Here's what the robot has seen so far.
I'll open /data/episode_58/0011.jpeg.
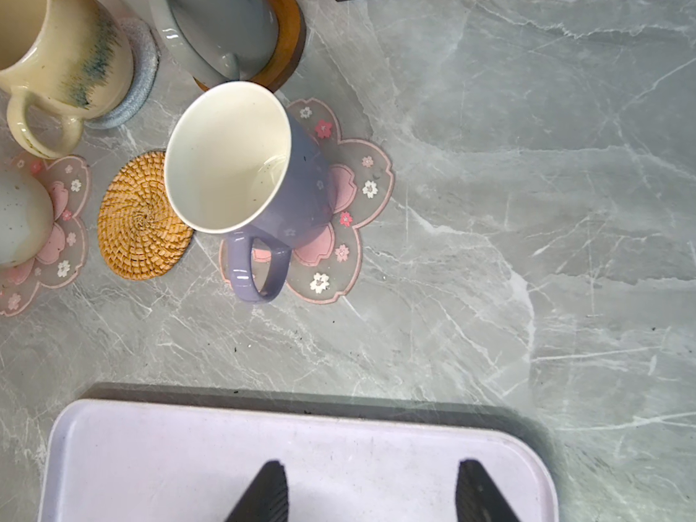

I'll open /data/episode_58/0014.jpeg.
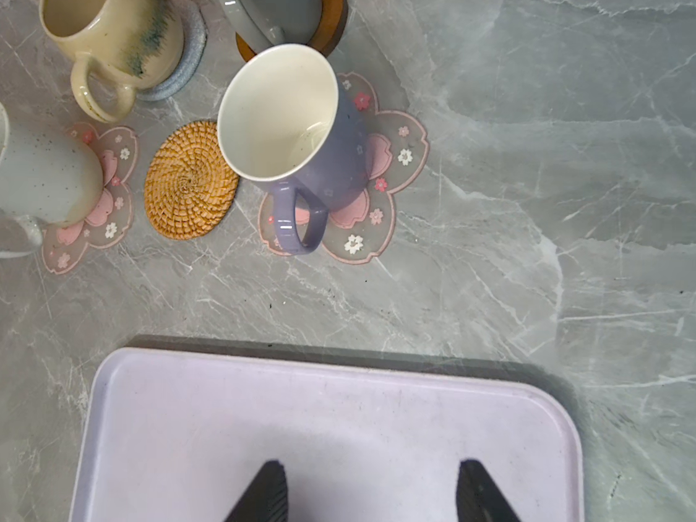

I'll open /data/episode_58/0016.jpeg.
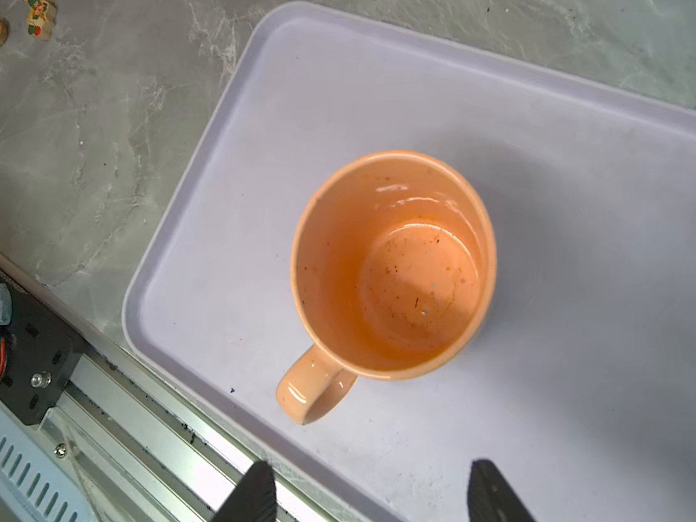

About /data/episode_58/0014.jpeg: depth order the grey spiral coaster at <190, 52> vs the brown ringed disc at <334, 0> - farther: The grey spiral coaster.
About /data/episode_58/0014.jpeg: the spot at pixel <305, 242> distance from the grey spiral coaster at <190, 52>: 25.9 centimeters.
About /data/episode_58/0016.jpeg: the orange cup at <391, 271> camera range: 25.6 centimeters.
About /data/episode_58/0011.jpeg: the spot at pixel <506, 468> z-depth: 24.9 centimeters.
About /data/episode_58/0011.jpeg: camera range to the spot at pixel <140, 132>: 39.7 centimeters.
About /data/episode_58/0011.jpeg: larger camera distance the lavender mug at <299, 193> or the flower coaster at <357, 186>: The flower coaster.
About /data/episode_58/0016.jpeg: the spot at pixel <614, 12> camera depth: 25.0 centimeters.
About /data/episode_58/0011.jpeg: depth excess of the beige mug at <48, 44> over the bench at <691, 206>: 8.2 centimeters.
